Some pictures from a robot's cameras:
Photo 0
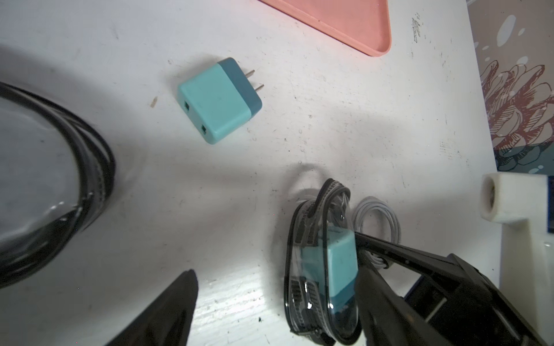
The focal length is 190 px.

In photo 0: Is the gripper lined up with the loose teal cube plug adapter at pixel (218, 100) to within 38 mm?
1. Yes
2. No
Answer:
2
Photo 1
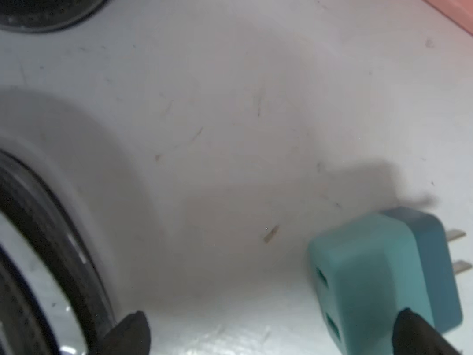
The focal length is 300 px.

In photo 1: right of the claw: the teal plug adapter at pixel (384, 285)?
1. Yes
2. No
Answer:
1
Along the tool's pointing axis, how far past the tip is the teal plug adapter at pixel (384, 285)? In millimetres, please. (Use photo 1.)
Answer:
9 mm.
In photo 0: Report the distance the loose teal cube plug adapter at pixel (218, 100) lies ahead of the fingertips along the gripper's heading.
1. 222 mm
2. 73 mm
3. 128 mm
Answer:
2
